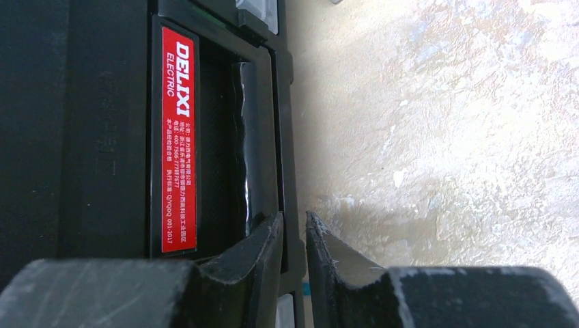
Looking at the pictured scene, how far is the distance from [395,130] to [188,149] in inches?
5.71

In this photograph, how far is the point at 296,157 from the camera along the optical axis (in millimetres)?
235

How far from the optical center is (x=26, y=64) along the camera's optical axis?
7.4 centimetres

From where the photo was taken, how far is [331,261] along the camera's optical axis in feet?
0.27

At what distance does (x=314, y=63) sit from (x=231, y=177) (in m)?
0.14

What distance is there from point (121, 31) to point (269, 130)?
0.254ft

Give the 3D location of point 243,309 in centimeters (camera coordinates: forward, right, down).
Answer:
(4.8, -0.8, 2.3)

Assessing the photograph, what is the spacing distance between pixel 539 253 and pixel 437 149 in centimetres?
7.9

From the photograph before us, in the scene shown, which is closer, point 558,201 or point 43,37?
point 43,37

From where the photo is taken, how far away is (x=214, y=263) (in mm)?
80

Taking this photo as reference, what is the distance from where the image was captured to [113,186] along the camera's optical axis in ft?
0.28

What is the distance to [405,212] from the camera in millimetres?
195

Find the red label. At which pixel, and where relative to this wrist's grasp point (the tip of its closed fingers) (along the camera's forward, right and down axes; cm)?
(179, 137), offset (-4.2, -4.0, -3.7)

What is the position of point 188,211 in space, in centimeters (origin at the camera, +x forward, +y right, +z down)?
(10.7, -3.9, 1.6)

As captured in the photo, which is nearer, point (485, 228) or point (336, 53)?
point (485, 228)

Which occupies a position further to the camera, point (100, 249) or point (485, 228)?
point (485, 228)

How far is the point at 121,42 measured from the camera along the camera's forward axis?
94mm

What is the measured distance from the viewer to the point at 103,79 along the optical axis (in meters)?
0.09
